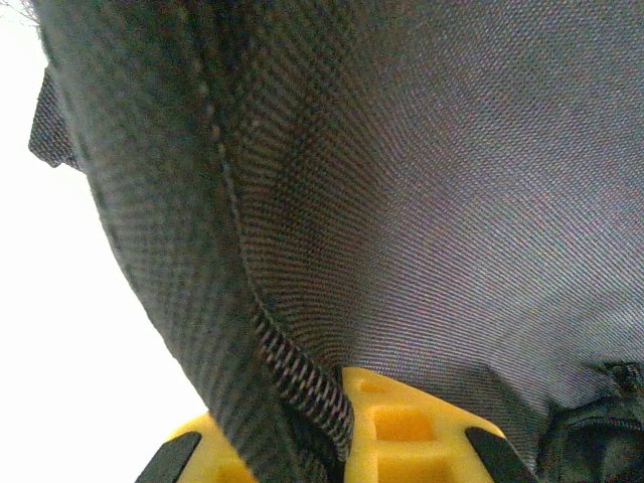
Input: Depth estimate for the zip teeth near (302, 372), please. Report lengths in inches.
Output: Around 2.4 in
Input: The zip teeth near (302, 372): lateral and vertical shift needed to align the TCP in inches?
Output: Left 0.2 in; up 1.1 in
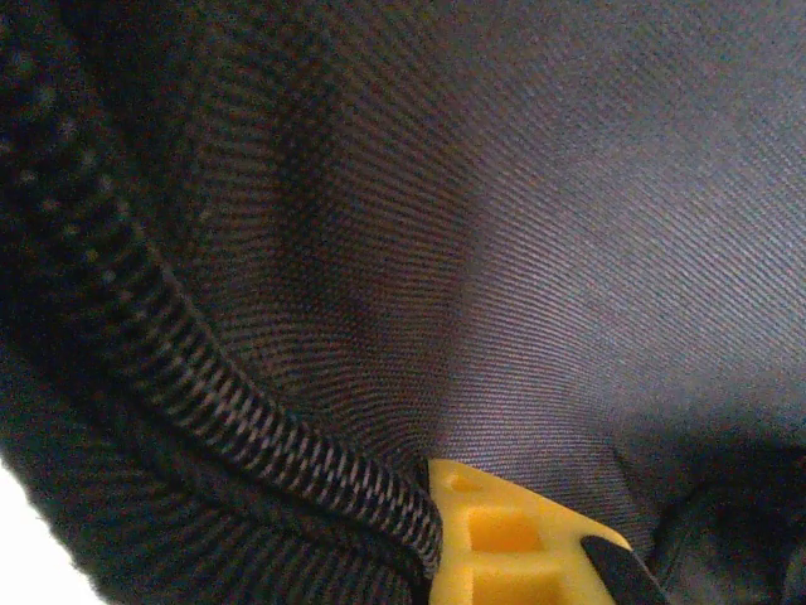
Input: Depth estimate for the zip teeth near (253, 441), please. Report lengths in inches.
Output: Around 2.1 in
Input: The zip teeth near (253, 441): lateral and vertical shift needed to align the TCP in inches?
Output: Left 0.7 in; up 1.4 in
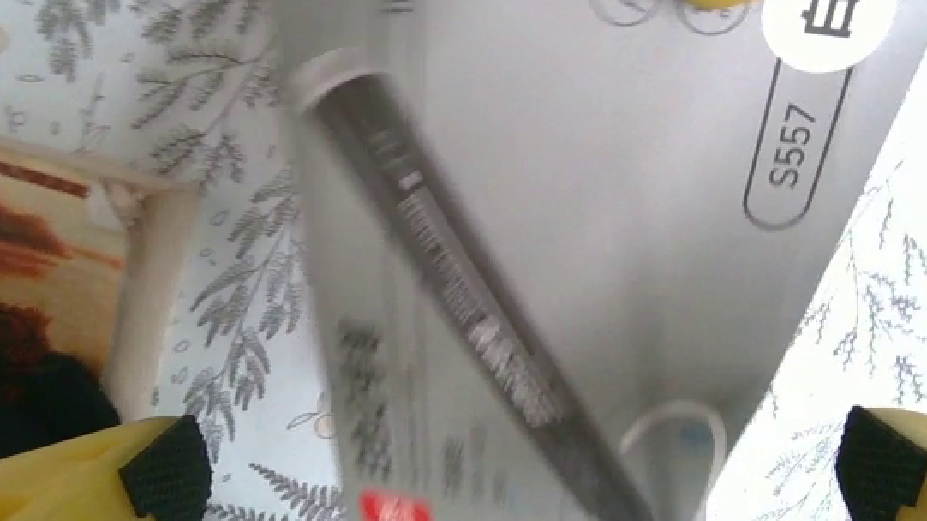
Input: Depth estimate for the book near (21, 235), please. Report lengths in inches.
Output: Around 8.3 in
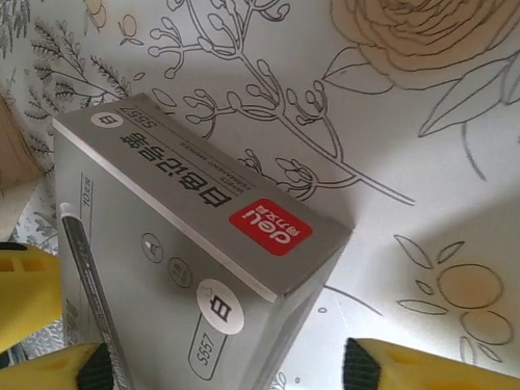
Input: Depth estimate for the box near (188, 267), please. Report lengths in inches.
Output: Around 3.9 in
